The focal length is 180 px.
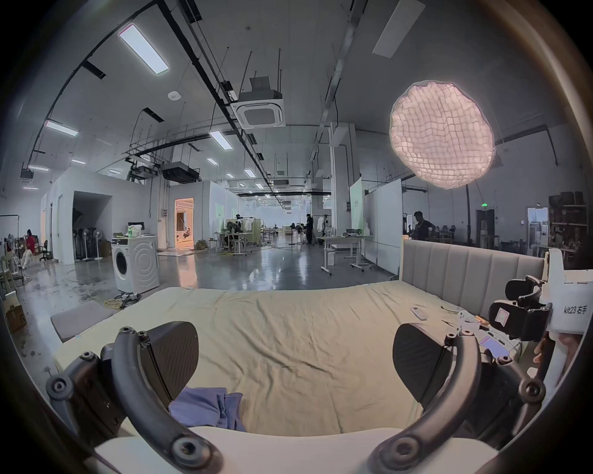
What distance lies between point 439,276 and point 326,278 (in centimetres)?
237.9

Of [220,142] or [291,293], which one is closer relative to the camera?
[291,293]

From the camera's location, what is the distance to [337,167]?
20.762 ft

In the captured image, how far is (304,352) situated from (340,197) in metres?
6.339

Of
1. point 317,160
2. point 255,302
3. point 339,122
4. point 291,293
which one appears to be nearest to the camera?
point 255,302

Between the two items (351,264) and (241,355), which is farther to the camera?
(351,264)

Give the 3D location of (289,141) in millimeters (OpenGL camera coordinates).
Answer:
(-360, 4560, -7534)

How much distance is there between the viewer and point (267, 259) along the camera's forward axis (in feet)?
16.913

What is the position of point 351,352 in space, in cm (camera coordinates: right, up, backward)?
(20.4, -42.8, -54.3)

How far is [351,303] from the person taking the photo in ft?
3.255

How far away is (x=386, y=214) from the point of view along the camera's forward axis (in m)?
3.250

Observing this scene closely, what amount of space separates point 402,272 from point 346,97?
589.3cm

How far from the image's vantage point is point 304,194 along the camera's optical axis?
8.151 meters

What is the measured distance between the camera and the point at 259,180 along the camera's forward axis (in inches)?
322.04

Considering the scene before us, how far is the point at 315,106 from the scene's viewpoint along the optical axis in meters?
5.081

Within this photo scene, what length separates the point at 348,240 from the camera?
3537mm

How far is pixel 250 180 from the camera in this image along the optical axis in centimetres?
814.8

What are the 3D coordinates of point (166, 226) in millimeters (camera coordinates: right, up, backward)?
(-6050, 503, -6739)

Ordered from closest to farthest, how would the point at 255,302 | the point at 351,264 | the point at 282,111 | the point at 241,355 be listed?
the point at 241,355
the point at 255,302
the point at 282,111
the point at 351,264

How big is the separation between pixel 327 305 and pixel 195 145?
8.883 metres

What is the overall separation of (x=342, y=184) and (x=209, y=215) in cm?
563.2

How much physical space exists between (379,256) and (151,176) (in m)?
9.143

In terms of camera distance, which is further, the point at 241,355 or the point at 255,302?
the point at 255,302
